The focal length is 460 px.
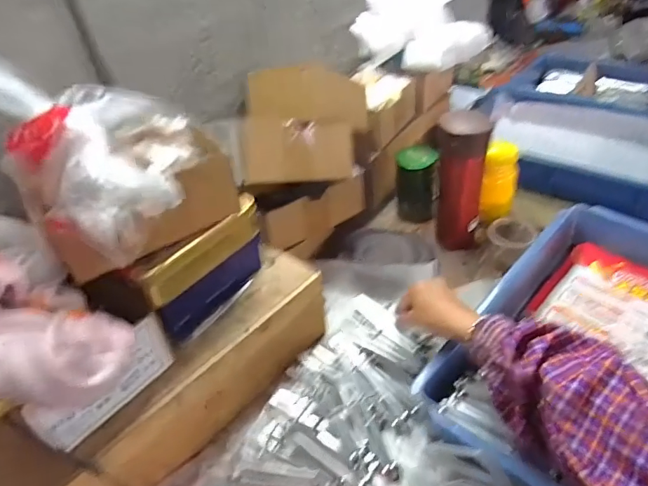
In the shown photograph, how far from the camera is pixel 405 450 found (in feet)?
1.576

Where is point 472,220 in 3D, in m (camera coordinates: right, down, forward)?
(0.228, -0.034, 0.679)

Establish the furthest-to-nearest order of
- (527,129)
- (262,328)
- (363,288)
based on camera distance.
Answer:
(527,129)
(363,288)
(262,328)

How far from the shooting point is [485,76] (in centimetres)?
119.5

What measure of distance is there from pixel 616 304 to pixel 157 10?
66.5cm

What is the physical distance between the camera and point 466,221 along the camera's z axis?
67.9 centimetres

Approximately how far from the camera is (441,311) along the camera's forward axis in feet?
1.540

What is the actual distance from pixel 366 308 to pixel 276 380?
0.474 feet

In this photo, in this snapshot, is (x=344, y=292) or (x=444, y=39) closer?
(x=344, y=292)

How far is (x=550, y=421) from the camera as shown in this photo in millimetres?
331

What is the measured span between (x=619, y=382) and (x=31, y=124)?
1.585ft

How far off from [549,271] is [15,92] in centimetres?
63.7

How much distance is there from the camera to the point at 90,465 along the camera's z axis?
15.89 inches

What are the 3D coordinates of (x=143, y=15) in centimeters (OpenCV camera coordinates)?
(-17.8, -23.2, 52.1)

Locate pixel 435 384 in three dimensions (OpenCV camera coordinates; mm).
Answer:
(115, 145, 457)

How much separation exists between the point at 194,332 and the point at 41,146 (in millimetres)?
213

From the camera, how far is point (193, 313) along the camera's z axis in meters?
0.504

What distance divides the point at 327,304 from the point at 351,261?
9.1cm

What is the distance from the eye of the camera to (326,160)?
2.036ft

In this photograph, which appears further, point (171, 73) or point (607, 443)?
point (171, 73)

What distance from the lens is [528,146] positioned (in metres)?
0.970

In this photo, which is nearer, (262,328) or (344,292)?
(262,328)

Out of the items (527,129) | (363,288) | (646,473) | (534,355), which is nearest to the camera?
(646,473)
